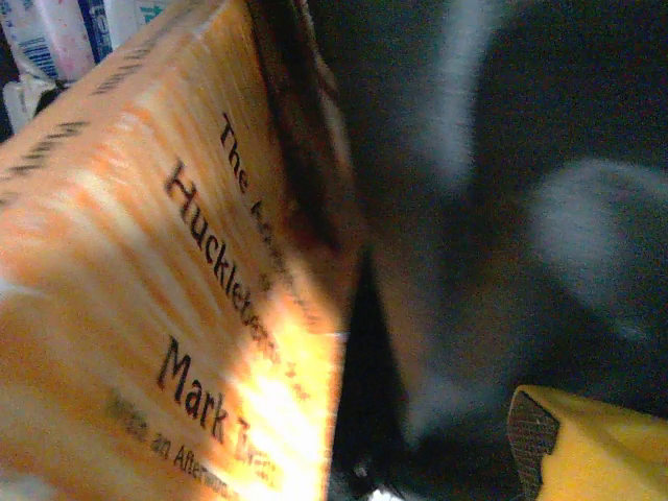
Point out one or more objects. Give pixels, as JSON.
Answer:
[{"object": "orange book", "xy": [158, 312]}]

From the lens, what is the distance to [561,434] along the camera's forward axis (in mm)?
76

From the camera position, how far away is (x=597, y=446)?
0.066 m
